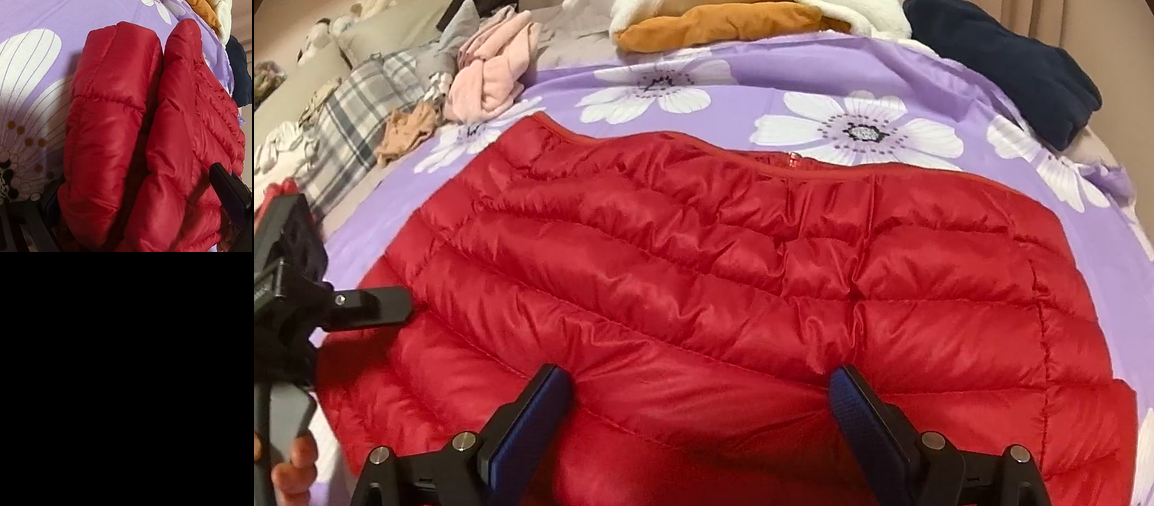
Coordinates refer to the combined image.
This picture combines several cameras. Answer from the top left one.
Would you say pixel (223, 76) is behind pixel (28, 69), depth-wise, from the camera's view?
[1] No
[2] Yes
2
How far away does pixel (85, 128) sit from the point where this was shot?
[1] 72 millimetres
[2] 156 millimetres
1
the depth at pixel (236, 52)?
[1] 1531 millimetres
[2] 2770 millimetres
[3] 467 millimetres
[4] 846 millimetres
3
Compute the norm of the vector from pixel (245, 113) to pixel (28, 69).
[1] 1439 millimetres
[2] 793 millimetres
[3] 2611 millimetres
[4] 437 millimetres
1
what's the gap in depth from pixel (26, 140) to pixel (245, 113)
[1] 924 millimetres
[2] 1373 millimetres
1
